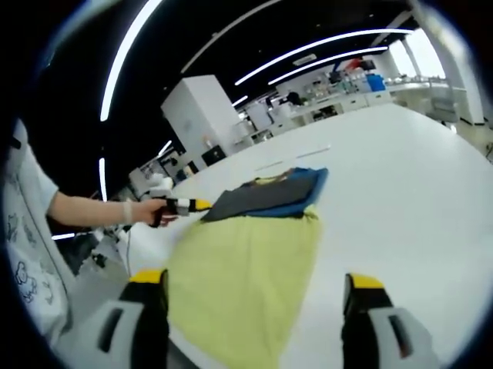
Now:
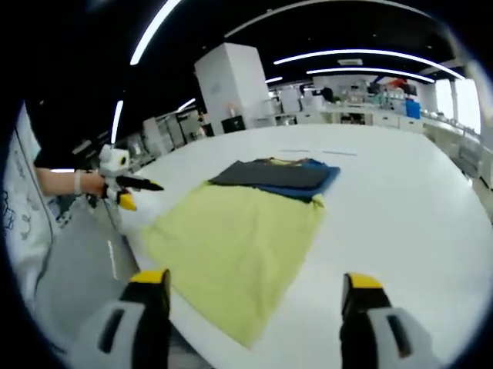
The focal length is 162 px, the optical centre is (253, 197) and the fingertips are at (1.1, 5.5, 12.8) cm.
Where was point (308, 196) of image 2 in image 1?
[300, 210]
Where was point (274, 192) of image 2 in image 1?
[265, 215]
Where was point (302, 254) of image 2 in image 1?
[305, 278]
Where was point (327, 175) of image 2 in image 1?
[316, 180]
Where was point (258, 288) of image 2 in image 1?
[263, 324]
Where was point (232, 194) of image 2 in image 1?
[224, 229]
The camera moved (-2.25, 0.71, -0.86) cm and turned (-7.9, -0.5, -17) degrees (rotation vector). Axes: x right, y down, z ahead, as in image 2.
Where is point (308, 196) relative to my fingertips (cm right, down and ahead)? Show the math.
Match in image 1: (300, 210)
Lens distortion: too large to triangulate
Depth by eye: about 28.4 cm
Right of the camera: about 10.0 cm
Down from the camera: about -0.1 cm
Offset = (right, down, depth) - fingertips = (10.0, -0.1, 28.4) - (1.1, 5.5, 12.8) = (8.9, -5.6, 15.6) cm
Between the fingers? no
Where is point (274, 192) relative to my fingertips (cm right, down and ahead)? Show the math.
Match in image 1: (265, 215)
Lens distortion: too large to triangulate
Depth by eye: about 32.7 cm
Right of the camera = (x - centre x) * depth / focal length = (274 - 253) * 32.7 / 162 = 4.2 cm
Down from the camera = (y - centre y) * depth / focal length = (192 - 197) * 32.7 / 162 = -1.0 cm
Offset = (right, down, depth) - fingertips = (4.2, -1.0, 32.7) - (1.1, 5.5, 12.8) = (3.1, -6.5, 19.9) cm
Between the fingers? no
